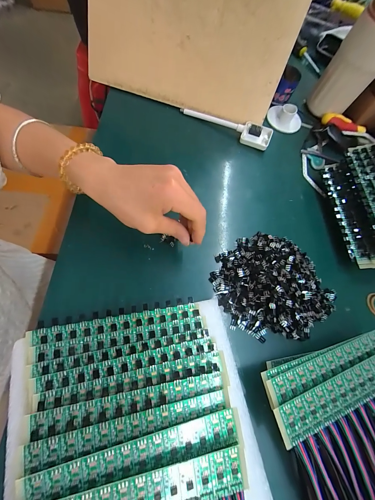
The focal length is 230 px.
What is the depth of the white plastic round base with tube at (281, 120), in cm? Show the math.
Edges: (266, 118), (300, 118)
Real span ≈ 6.3 cm
Span in pixels = 300 − 266 = 34 px
Depth = focal length × real span ÷ span in pixels = 230 × 6.3 ÷ 34 = 42.6 cm
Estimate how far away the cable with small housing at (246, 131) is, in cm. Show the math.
Edges: (180, 111), (270, 141)
Real span ≈ 16.1 cm
Span in pixels = √((270 − 180)² + (141 − 111)²) = 95 px
Depth = focal length × real span ÷ span in pixels = 230 × 16.1 ÷ 95 = 39.0 cm
